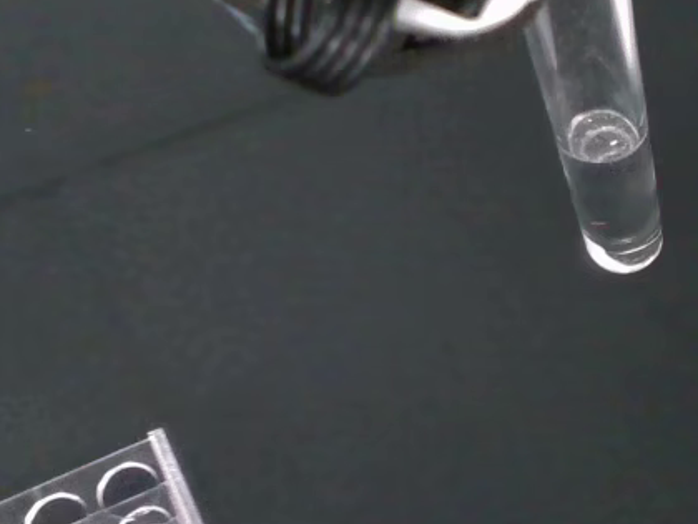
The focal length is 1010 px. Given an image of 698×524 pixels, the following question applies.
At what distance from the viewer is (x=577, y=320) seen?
1.538 ft

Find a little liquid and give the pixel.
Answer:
(619, 198)

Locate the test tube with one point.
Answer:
[600,140]

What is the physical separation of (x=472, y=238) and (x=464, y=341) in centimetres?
6.1

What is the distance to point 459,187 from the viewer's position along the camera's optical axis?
519mm

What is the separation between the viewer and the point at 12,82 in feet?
1.856

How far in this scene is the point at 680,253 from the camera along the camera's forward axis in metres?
0.492

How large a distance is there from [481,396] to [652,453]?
75 mm

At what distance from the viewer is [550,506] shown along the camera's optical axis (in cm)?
41.4

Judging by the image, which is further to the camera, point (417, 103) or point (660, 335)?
point (417, 103)

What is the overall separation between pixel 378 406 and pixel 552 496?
8.2cm

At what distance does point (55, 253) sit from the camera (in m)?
0.493

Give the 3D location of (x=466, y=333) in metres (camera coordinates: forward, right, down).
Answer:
(0.465, 0.054, 0.033)

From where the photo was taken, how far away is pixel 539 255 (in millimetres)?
492

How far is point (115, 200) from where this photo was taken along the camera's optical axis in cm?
51.4

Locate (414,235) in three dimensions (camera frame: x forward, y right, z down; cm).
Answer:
(50.0, 3.2, -1.3)

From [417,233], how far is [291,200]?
2.64 inches

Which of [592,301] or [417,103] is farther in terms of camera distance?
[417,103]

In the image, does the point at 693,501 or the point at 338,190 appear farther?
the point at 338,190
